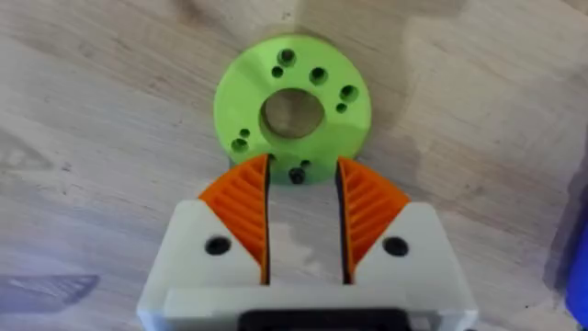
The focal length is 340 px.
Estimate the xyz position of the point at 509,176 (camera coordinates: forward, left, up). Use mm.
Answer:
(228, -142, -11)

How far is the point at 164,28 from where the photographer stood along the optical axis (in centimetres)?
18.1

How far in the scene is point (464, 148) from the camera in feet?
0.717

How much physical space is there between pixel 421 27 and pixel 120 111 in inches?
7.01

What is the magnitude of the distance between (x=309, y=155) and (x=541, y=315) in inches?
10.37

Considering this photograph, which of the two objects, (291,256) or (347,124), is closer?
(347,124)

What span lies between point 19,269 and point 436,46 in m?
0.330

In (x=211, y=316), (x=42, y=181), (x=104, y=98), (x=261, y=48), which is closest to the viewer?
(x=211, y=316)

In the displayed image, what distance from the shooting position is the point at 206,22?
18.1 cm

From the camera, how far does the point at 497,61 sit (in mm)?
195

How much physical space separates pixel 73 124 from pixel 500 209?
285 mm

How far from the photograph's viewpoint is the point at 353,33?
0.186m

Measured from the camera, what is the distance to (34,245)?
0.804 feet

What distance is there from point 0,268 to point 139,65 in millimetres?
202

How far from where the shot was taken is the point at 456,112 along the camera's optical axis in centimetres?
20.8

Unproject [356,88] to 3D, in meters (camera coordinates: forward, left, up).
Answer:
(0.184, -0.031, 0.039)

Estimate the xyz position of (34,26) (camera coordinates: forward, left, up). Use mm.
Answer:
(179, 139, 70)

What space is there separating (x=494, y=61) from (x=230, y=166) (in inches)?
6.69

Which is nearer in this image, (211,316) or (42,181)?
(211,316)

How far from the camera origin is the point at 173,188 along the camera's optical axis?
0.739 ft

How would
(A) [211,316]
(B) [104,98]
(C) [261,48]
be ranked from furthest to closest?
(B) [104,98] > (C) [261,48] > (A) [211,316]

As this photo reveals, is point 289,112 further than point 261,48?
Yes

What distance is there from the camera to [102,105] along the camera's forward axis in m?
0.198
